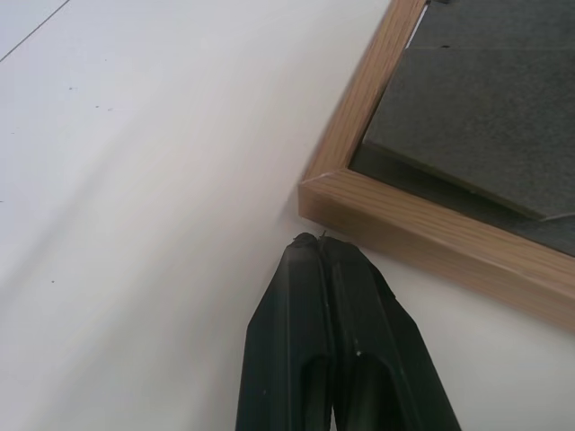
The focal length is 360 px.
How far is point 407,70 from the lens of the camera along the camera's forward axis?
3.66 inches

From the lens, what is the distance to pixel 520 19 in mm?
108

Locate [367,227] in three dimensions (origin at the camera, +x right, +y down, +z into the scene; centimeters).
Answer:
(2.0, 0.3, 8.8)

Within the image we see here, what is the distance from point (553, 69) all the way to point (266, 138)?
0.083 meters

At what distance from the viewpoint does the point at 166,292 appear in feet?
0.343

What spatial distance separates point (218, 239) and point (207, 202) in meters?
0.014

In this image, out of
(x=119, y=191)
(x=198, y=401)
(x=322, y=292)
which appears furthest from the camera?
(x=119, y=191)

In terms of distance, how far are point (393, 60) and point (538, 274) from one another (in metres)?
0.071

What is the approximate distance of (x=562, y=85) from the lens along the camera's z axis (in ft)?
0.278

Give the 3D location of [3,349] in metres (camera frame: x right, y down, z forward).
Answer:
(-0.083, 0.039, 0.102)

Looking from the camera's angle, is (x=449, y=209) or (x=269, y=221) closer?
(x=449, y=209)

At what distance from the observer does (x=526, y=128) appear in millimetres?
81

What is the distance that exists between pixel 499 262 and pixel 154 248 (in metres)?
0.095

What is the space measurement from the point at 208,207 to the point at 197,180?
0.039ft

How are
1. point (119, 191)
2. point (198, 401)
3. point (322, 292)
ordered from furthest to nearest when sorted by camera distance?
1. point (119, 191)
2. point (198, 401)
3. point (322, 292)

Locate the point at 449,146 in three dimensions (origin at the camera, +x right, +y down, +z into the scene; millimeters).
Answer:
(38, -16, 82)

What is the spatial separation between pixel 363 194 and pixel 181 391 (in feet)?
0.229

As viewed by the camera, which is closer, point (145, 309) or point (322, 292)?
point (322, 292)

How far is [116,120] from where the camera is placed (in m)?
0.133

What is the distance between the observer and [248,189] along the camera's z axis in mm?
117

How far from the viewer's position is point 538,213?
7.4 cm

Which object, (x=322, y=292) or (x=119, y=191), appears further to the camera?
(x=119, y=191)

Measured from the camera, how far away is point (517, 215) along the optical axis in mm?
80
